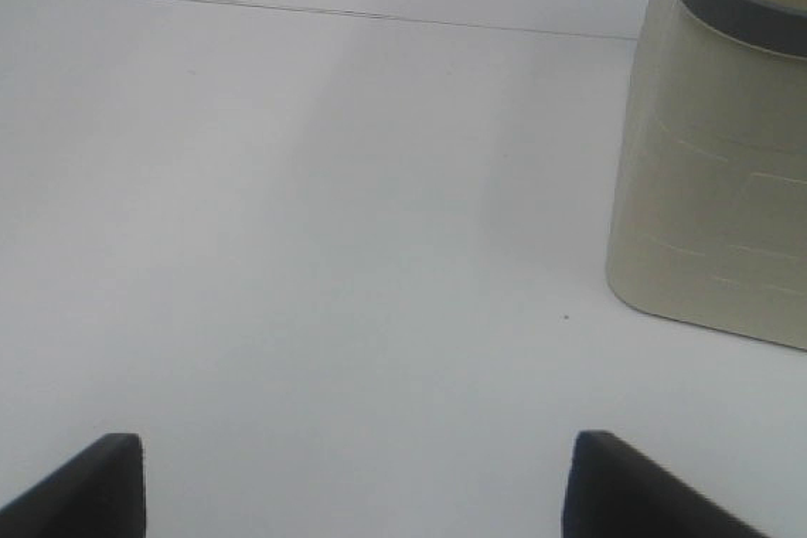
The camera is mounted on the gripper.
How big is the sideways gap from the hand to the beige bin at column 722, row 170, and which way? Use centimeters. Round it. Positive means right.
19
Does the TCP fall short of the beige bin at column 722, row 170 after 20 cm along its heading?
Yep.
